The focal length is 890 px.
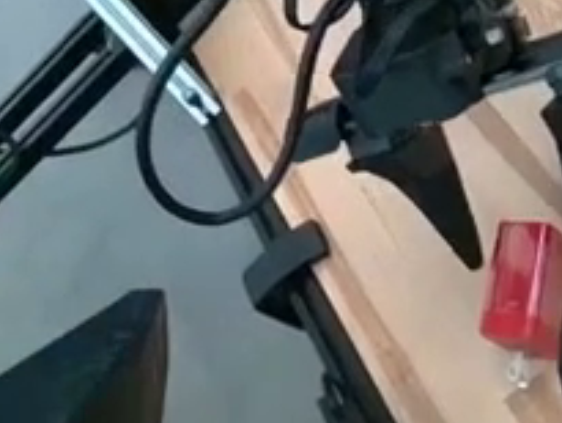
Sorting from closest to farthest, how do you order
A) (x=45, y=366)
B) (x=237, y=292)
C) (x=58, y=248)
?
(x=45, y=366), (x=237, y=292), (x=58, y=248)

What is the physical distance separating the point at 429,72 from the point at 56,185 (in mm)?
1940

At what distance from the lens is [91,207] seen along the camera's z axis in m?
2.07

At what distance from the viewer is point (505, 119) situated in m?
0.50

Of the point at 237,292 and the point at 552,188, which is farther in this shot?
the point at 237,292

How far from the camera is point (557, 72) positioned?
1.183ft

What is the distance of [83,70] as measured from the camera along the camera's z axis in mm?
741

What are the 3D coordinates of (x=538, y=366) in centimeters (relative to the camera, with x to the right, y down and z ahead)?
(12.6, 7.5, 43.6)

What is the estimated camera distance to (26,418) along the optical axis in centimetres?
7.2

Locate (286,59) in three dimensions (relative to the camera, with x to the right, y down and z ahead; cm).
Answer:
(0.4, -10.7, 62.0)

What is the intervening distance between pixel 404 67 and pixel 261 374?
4.291 feet

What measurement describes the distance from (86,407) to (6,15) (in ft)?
8.98

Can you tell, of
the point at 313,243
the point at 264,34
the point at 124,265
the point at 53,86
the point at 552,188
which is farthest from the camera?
the point at 124,265

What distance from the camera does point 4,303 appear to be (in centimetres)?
214.3

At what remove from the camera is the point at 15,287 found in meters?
2.14

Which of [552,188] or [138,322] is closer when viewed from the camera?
[138,322]

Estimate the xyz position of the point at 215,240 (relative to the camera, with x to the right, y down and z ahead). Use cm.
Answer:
(-13.2, 5.6, 178.8)

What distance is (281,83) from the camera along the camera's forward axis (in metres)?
0.61

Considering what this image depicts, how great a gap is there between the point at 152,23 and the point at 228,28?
64 millimetres

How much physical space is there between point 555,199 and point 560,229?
0.056ft

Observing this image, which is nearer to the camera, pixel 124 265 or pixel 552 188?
pixel 552 188

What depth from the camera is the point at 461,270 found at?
0.48 meters

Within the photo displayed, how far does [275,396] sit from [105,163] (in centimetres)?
79.8
